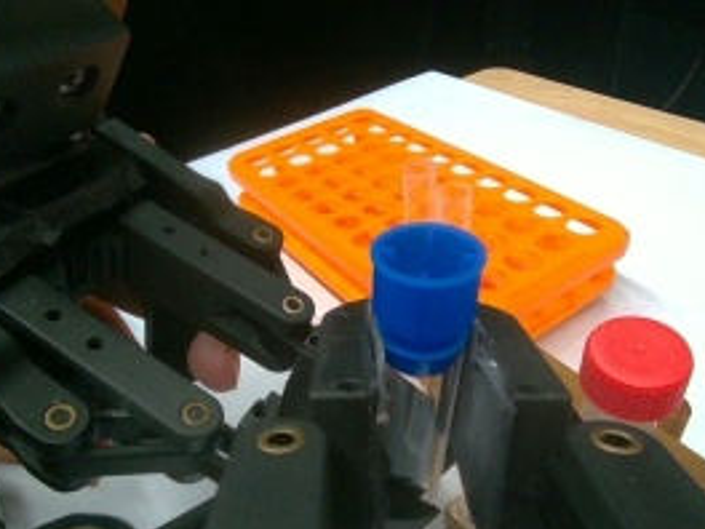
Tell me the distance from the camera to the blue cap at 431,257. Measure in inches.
Approximately 2.9 in.

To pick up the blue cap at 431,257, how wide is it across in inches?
Approximately 0.5 in.

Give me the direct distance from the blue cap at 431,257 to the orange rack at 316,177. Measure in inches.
Approximately 12.3 in.

